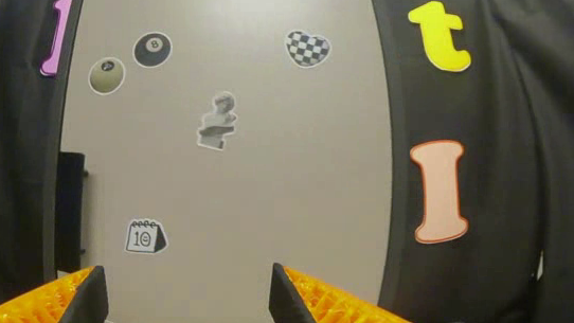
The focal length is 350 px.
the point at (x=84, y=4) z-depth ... 332 millimetres
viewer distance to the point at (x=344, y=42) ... 340 millimetres
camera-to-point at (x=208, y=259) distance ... 320 millimetres
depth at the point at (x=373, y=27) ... 343 millimetres
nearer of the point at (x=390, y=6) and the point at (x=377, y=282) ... the point at (x=377, y=282)
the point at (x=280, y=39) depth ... 337 millimetres
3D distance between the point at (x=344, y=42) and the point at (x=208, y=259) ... 292 millimetres
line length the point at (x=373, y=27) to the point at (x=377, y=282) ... 306 millimetres
